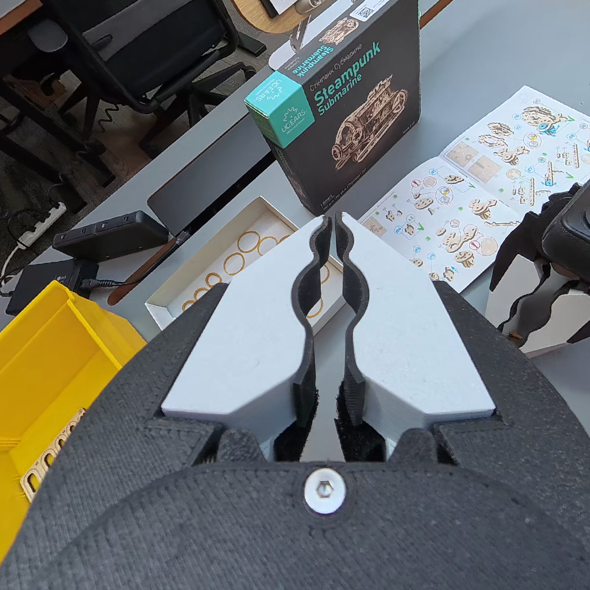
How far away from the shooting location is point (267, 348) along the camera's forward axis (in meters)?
0.080

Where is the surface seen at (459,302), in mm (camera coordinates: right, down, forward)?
(42, 1, 85)

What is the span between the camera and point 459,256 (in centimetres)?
34.4

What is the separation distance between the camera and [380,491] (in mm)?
53

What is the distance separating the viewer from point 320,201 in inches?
15.83

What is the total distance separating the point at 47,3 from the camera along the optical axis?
0.933 metres

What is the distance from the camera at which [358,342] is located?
0.079 m

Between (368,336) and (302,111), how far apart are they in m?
0.271

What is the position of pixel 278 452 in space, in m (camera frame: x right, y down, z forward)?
(-0.012, 0.145, 0.358)

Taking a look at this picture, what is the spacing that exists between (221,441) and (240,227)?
39.9 centimetres

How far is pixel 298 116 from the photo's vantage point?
11.45 inches

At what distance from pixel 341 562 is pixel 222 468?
0.021 meters

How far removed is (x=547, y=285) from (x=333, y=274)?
0.218 meters

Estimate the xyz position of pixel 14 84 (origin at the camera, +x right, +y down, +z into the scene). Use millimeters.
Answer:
(-1416, -1092, 1832)

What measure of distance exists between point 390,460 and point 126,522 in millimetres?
38

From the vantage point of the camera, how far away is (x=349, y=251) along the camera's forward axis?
4.20 inches

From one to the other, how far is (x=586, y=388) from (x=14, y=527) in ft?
1.775

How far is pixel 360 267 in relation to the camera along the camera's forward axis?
100 mm
